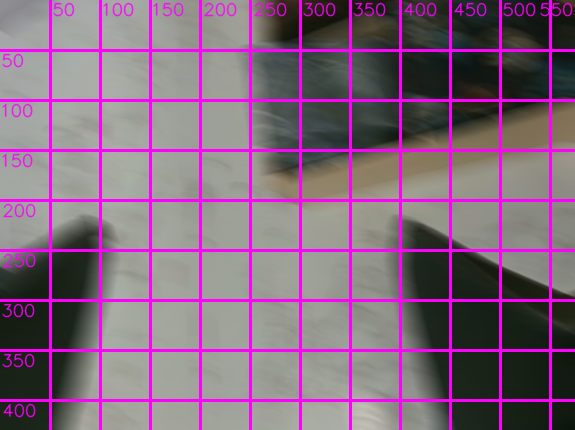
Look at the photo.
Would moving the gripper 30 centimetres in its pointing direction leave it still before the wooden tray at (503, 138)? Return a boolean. False
